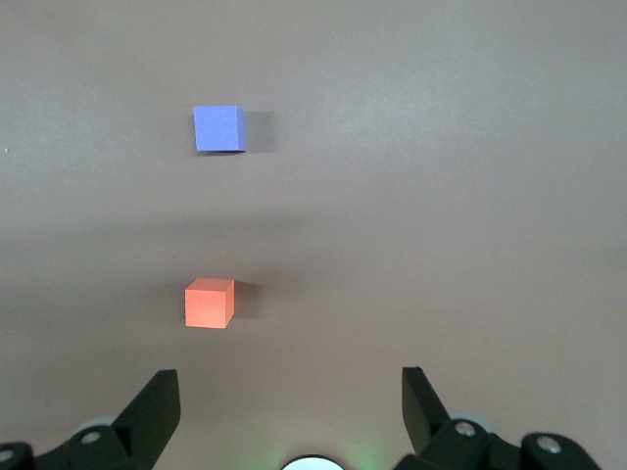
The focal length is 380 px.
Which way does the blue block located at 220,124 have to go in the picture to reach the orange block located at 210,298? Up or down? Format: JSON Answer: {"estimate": "down"}
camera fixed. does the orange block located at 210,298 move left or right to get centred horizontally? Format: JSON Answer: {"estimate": "right"}
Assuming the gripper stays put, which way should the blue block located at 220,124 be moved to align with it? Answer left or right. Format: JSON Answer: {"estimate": "right"}
